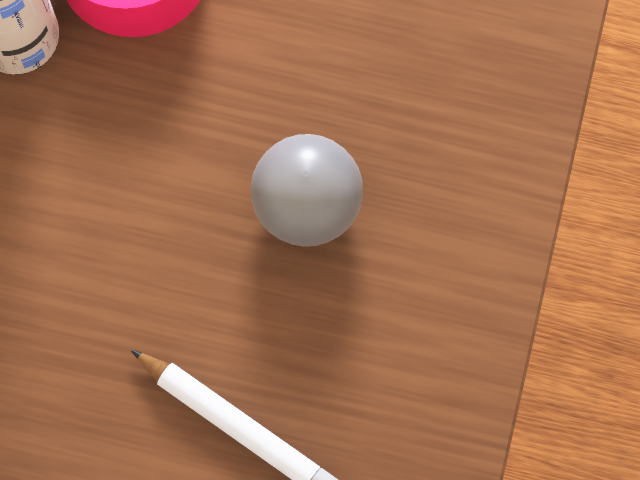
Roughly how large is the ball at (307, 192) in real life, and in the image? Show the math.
Real size ≈ 6.5 cm
Edge pixels: (307, 134), (307, 245)
Size in the image = 245 - 134 = 111 px
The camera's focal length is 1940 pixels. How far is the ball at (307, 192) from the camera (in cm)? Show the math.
Depth = focal length × real size / size in the image = 1940 × 6.5 / 111 = 113.6 cm
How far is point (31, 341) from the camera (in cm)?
116.4
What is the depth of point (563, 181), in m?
1.19
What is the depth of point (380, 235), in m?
1.18
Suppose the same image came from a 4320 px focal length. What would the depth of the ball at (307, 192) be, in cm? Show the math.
Depth = focal length × real size / size in the image = 4320 × 6.5 / 111 = 253.0 cm
